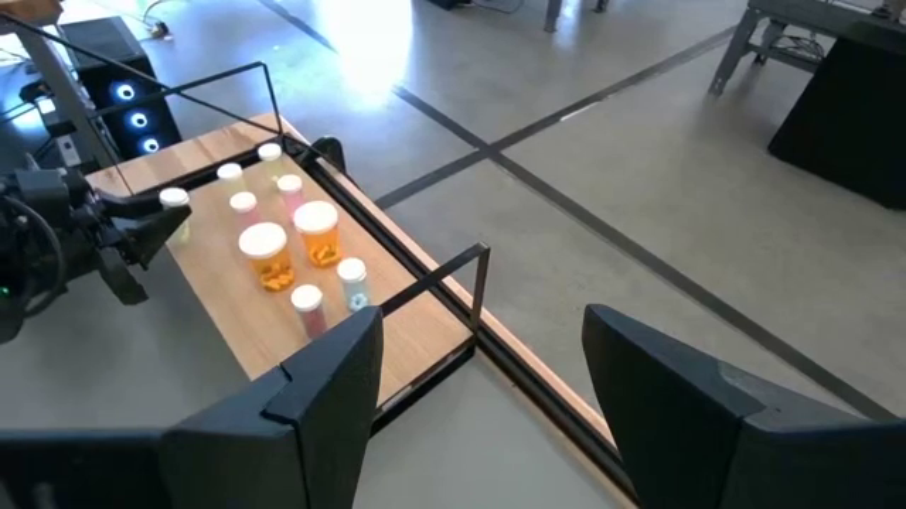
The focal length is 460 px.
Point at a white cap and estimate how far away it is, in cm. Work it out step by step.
Pixel: (262, 239)
Endpoints: (239, 240), (286, 240)
Span in pixels = 286 − 239 = 47 px
Actual span ≈ 4.5 cm
Depth = focal length × actual span ÷ span in pixels = 460 × 4.5 ÷ 47 = 44.0 cm
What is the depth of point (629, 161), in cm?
216.1
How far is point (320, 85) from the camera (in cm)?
258.8
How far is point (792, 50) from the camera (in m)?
2.389
